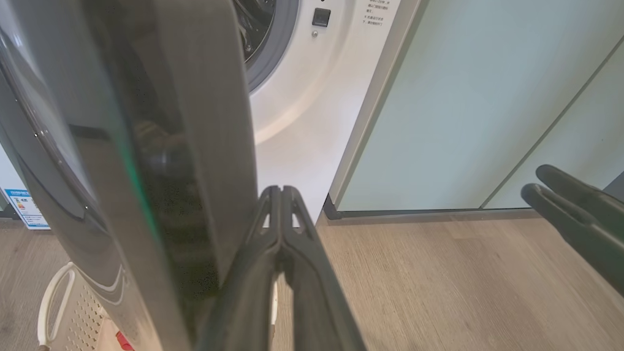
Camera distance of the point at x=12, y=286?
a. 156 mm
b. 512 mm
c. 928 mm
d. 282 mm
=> b.
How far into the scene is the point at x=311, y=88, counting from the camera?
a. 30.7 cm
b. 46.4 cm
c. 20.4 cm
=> b.
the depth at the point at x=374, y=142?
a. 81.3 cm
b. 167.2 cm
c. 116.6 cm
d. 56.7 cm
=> d.
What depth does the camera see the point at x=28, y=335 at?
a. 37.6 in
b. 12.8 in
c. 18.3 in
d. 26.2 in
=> c.
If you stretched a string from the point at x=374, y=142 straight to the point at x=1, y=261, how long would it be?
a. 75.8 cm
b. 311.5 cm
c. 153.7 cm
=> a.
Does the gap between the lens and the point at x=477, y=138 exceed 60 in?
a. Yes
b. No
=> b.
